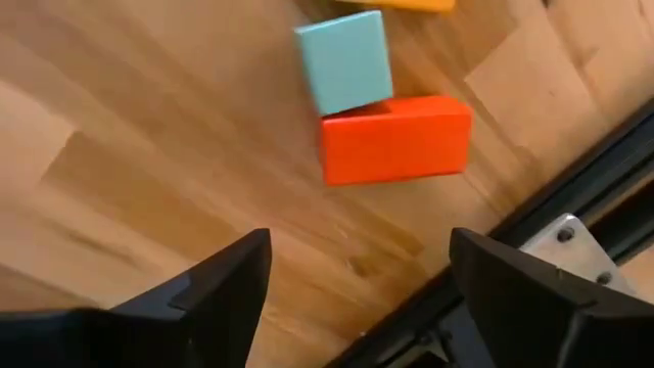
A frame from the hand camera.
The red block at (x=395, y=139) is, relative to the gripper in this image, on the right.
To get to the spot where the red block at (x=395, y=139) is, the teal block at (x=343, y=41) should go, by the camera's axes, 0.022 m right, 0.032 m down and 0.019 m forward.
